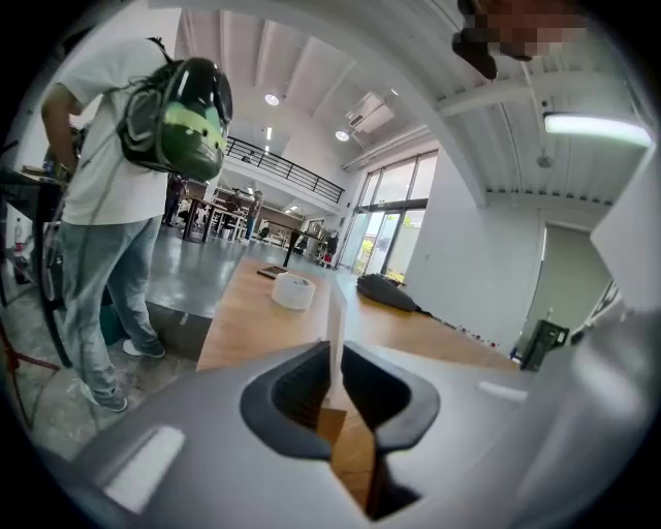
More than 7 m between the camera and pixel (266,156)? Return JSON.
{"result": false}
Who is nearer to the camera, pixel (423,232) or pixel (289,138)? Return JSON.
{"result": "pixel (423,232)"}
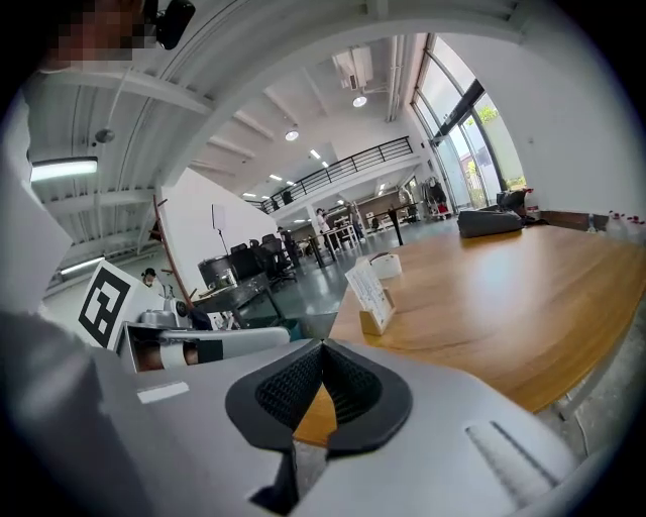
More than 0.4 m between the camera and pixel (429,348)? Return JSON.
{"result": false}
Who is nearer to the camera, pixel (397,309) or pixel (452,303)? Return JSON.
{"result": "pixel (452,303)"}
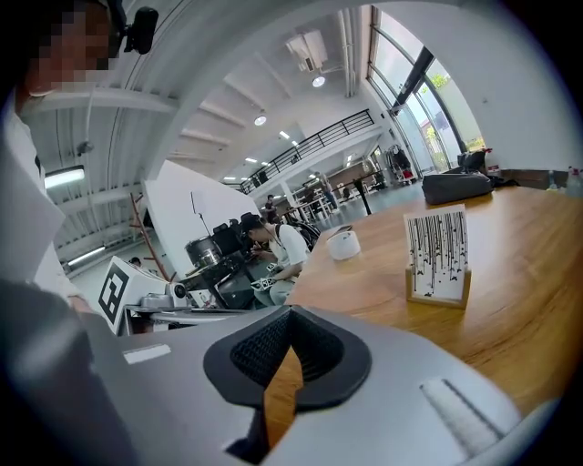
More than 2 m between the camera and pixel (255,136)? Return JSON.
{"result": true}
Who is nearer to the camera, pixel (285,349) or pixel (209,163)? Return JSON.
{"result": "pixel (285,349)"}
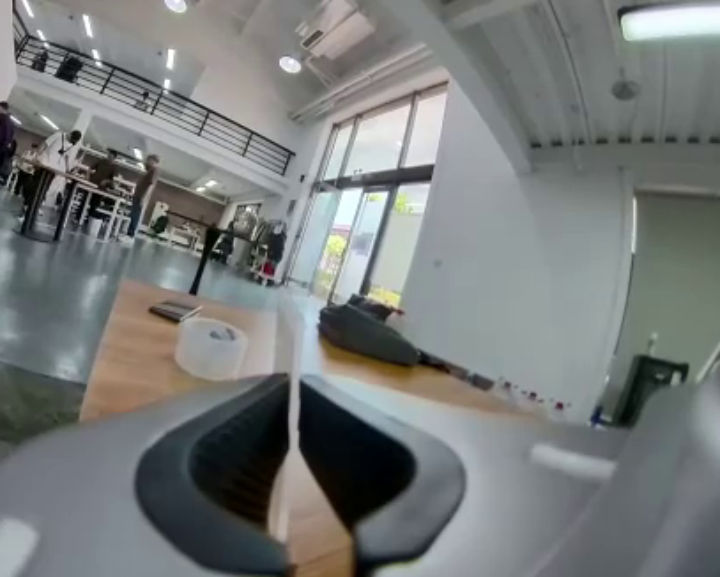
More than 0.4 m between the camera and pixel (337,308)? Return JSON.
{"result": true}
